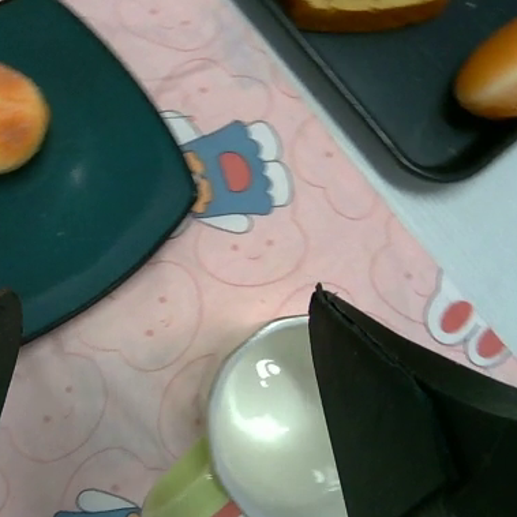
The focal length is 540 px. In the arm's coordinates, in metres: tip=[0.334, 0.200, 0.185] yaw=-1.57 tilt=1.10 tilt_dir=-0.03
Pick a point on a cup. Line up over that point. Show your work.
Cup: pixel (276, 426)
Where the gripper would land: (161, 331)
Error right in the picture ≈ 0.047 m
Error up in the picture ≈ -0.042 m
Picture right, in the arm's axes = (cos(yaw), sin(yaw)) = (cos(-1.57), sin(-1.57)) = (0.001, -1.000)
Picture up, in the arm's axes = (-sin(yaw), cos(yaw)) = (1.000, 0.001)
Move = error right · picture right + error up · picture up = 0.047 · (0.001, -1.000) + (-0.042) · (1.000, 0.001) = (-0.042, -0.047) m
New position = tip + move = (0.334, 0.200) + (-0.042, -0.047) = (0.292, 0.153) m
Distance to move = √((-0.042)² + (-0.047)²) = 0.063 m
Lined up to begin with (within 0.02 m)? 0.063 ≥ 0.02, so no
